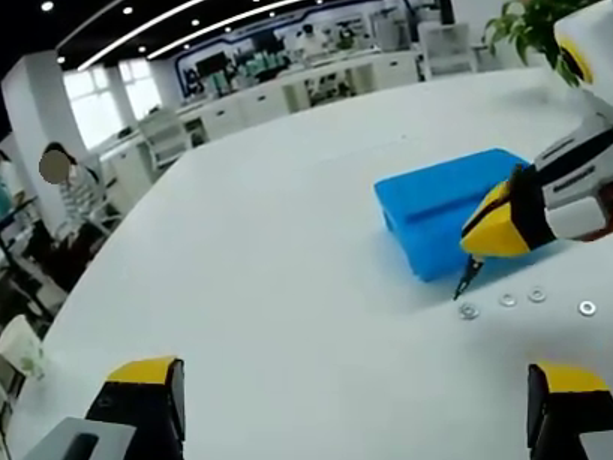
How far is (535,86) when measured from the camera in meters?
0.67

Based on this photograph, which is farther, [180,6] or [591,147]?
[180,6]

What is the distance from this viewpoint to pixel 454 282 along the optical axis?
0.817 ft

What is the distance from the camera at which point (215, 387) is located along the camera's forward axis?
237 mm

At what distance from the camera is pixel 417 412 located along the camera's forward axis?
0.558 feet

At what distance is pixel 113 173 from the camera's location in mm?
2870

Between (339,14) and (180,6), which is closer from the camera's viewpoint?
(180,6)

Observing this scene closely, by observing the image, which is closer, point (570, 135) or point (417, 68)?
point (570, 135)

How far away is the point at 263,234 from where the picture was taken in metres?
0.42

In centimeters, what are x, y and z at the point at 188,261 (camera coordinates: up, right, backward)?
(-4.5, -16.8, -42.4)

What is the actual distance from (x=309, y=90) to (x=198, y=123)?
2.19m

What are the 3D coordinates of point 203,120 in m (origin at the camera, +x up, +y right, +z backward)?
(0.949, -0.952, -2.612)

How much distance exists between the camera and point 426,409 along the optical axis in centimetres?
16.9

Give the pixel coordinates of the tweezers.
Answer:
(465, 276)

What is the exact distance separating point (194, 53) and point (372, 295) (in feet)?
21.14

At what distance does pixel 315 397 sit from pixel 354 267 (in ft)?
0.46

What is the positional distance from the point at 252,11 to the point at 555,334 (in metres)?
6.29

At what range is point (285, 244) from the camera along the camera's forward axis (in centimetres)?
38.2
